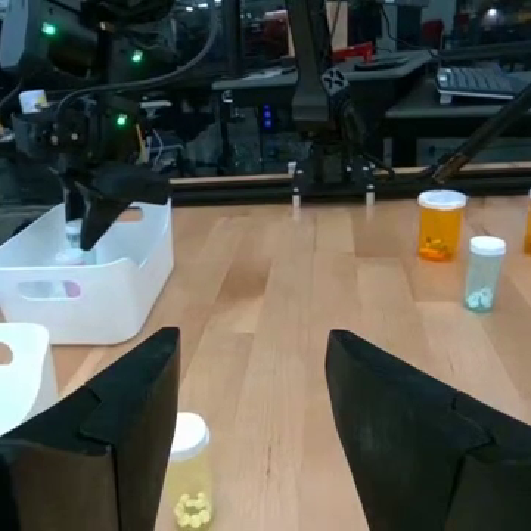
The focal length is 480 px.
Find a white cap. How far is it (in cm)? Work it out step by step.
Location: (191, 432)
Edge pixels: (187, 459), (196, 414)
Apparent size = √((196 − 187)² + (459 − 414)²) = 46 px
Real size ≈ 2.3 cm
Depth = focal length × real size ÷ apparent size = 480 × 2.3 ÷ 46 = 24.0 cm
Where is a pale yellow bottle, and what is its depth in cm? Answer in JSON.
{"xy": [188, 487], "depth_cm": 25.4}
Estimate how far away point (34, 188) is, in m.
3.27
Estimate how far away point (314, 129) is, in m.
0.67
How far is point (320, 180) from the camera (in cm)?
73.7
